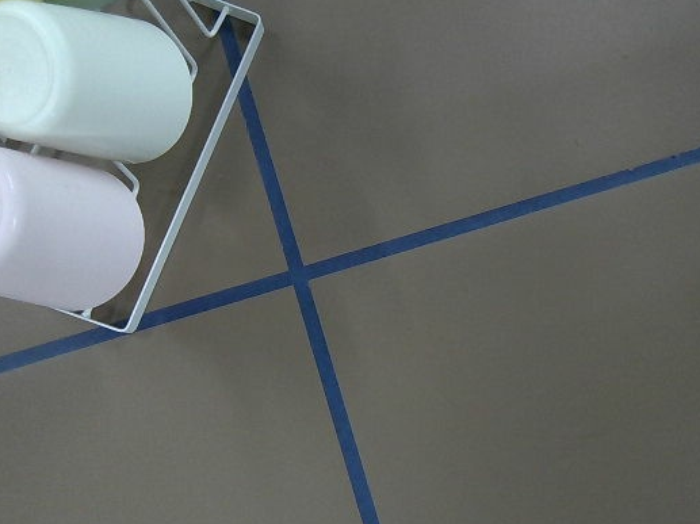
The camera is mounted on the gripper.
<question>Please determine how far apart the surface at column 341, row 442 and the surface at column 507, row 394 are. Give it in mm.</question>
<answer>around 109 millimetres</answer>
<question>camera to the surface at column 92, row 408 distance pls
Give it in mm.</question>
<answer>around 401 millimetres</answer>
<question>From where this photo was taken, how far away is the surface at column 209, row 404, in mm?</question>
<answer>around 399 millimetres</answer>
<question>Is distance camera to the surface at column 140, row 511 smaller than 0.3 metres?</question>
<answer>no</answer>
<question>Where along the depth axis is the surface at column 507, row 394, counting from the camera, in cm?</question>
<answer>around 39.5 centimetres</answer>
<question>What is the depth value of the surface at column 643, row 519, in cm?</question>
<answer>around 38.0 centimetres</answer>
